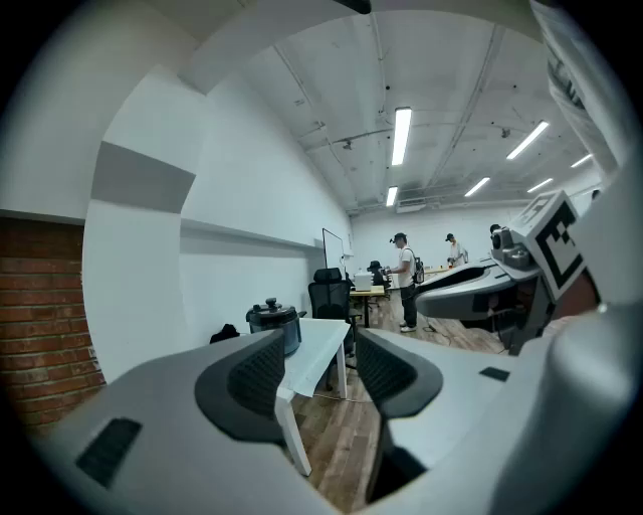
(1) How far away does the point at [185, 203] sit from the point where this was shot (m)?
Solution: About 0.562 m
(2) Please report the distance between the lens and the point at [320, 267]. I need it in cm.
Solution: About 265.2 cm
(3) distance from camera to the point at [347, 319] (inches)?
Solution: About 64.5 in
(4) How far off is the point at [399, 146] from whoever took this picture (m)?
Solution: About 1.871 m
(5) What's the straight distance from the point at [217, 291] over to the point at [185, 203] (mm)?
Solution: About 554 mm
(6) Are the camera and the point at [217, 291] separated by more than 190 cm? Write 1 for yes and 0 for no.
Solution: 0
